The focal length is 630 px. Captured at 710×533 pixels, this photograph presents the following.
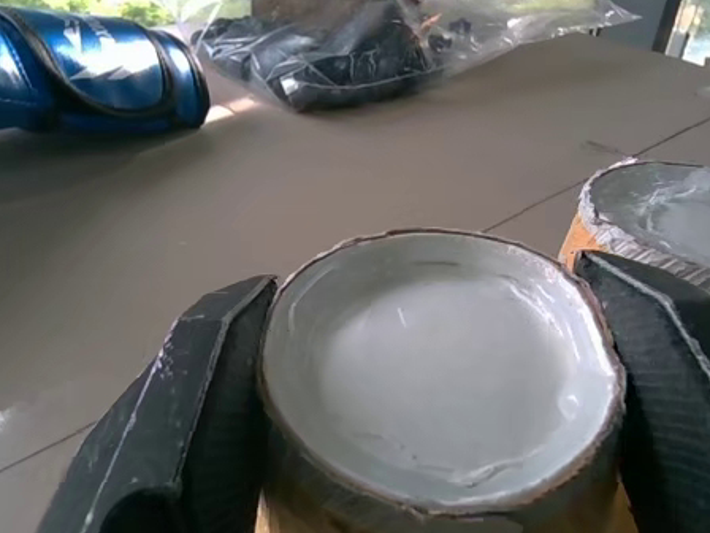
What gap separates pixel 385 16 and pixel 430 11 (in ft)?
0.193

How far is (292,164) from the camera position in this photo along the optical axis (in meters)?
0.320

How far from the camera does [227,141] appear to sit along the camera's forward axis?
34.0cm

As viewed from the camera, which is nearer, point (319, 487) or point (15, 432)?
point (319, 487)

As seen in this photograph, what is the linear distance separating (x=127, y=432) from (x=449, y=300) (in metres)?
0.048

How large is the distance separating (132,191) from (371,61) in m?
0.172

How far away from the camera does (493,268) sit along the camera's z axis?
96 mm

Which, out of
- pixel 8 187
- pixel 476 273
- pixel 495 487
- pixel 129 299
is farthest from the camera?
pixel 8 187

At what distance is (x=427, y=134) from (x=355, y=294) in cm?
28.9

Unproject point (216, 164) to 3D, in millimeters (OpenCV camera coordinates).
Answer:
(-69, -51, 314)

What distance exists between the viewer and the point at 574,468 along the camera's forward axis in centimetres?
6.9

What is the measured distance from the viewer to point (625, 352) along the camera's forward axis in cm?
8.4

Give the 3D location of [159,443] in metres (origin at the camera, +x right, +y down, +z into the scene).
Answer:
(-0.019, 0.017, 0.062)

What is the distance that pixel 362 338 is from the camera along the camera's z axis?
87mm

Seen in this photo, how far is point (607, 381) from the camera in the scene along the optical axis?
78 mm

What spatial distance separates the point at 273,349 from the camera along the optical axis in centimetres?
8.4

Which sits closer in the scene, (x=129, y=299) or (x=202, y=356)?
(x=202, y=356)

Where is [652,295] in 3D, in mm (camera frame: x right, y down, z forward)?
(38, 4, 79)

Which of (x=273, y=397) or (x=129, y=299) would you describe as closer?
(x=273, y=397)

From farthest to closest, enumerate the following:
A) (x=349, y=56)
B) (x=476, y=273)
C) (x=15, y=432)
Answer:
(x=349, y=56) → (x=15, y=432) → (x=476, y=273)

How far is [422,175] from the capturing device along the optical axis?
0.318 meters

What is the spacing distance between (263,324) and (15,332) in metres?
0.146

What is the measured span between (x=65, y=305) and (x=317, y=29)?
25.5cm
